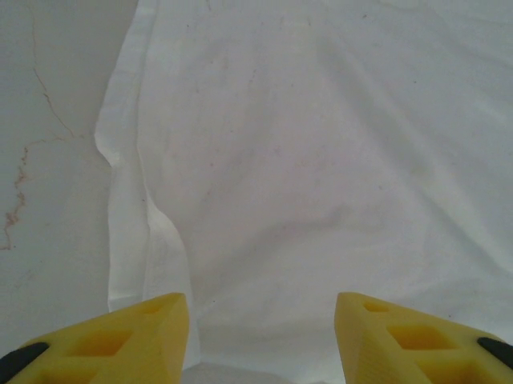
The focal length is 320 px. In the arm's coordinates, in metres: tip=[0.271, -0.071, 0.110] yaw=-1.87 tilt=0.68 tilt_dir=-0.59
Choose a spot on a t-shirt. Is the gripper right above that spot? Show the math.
T-shirt: at (321, 160)
Where the gripper would land: (226, 283)
Offset right in the image ≈ 0.061 m
Offset up in the image ≈ 0.076 m
Image right, in the arm's axes = (cos(yaw), sin(yaw)) = (cos(-1.87), sin(-1.87)) = (-0.295, -0.956)
Image up, in the arm's axes = (-sin(yaw), cos(yaw)) = (0.956, -0.295)
Move = offset right × image right + offset up × image up = 0.061 × (-0.295, -0.956) + 0.076 × (0.956, -0.295) = (0.055, -0.081) m
Goal = tip + move = (0.271, -0.071) + (0.055, -0.081) = (0.326, -0.152) m
Length of the move = √(0.055² + (-0.081)²) = 0.098 m
Lined up (within 0.02 m)? 0.098 ≥ 0.02, so no
